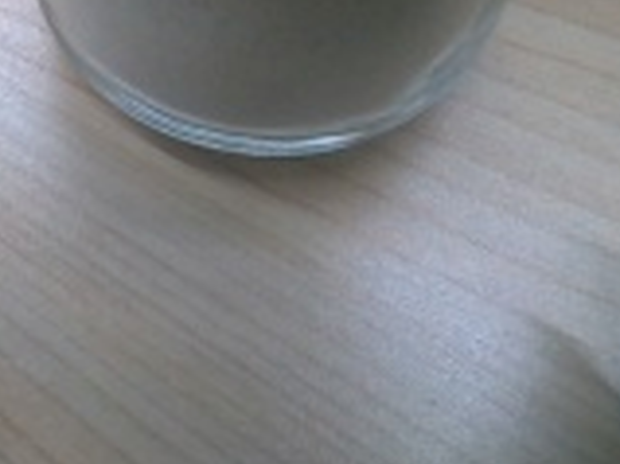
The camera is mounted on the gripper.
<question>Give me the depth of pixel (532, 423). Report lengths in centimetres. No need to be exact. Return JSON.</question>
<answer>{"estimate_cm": 13}</answer>
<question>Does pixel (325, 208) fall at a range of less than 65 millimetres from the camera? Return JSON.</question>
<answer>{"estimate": false}</answer>
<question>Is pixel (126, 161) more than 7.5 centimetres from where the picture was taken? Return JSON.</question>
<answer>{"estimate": true}</answer>
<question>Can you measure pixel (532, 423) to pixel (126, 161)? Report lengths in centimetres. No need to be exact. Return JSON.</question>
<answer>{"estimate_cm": 7}</answer>
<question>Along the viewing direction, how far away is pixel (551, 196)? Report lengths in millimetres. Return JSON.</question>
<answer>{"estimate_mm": 152}</answer>
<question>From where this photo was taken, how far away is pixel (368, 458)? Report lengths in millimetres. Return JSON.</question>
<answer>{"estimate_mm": 127}</answer>
